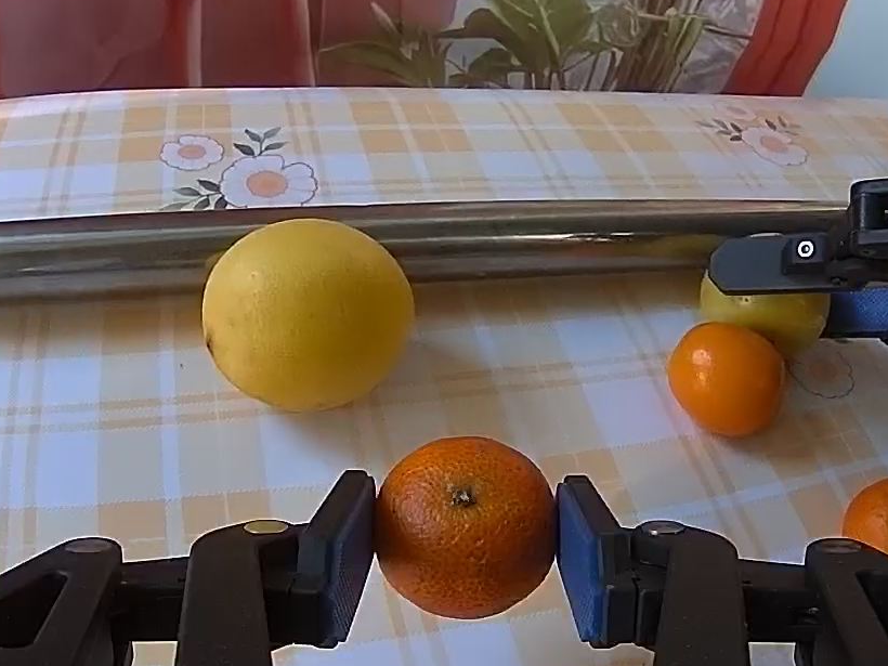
To pick up the lemon located at (310, 307), how wide is it across? -> About 6.1 centimeters.
Guess how far the long metal pole is from the lens. -> The camera is 24.5 centimeters from the long metal pole.
Let me know the depth of the lemon located at (310, 307). -> Maybe 21.2 centimeters.
